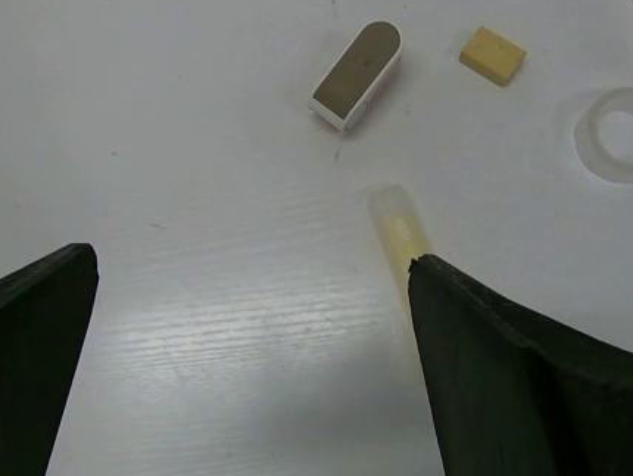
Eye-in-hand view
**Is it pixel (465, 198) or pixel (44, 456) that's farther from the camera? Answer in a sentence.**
As for pixel (465, 198) and pixel (44, 456), the farther away is pixel (465, 198).

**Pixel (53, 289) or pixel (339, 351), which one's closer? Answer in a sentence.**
Between pixel (53, 289) and pixel (339, 351), the nearer to the camera turns out to be pixel (53, 289).

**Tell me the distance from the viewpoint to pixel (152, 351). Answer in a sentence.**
Pixel (152, 351) sits 331 mm from the camera.

